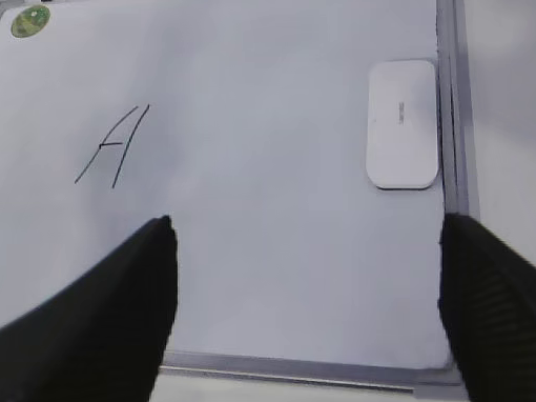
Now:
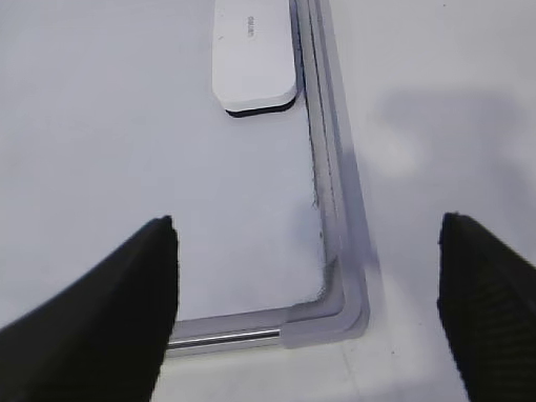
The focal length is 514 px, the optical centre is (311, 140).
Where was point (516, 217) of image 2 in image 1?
out of view
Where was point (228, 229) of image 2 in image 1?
[375, 292]
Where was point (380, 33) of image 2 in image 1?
[515, 121]
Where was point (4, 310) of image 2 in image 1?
[214, 327]
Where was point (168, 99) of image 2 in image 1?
[328, 163]
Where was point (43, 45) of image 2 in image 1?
[226, 95]
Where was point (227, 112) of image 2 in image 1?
[377, 187]
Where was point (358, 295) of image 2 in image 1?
hidden
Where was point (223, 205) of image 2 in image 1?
[371, 270]
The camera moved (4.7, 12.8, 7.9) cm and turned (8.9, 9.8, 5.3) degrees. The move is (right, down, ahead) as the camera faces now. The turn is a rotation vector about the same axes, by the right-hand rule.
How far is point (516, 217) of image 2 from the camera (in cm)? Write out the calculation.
Match in image 1: out of view, so can't triangulate
Depth ≈ 30.6 cm
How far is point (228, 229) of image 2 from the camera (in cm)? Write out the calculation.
Match in image 1: (375, 292)
Lens distortion: small
Without the rotation = (375, 292) rotated by (-8.9, -9.8, -5.3) degrees = (306, 379)
Shift in y = 379 - 229 = 150 px
Pixels from centre = 379 - 140 = 239 px
Depth = (focal length * move down - pixels from centre * move ahead) / shift = (514 * 12.8 - 239 * 7.9) / 150 = (6579.2 - 1888.1) / 150 = 4691.1 / 150 = 31.3 cm
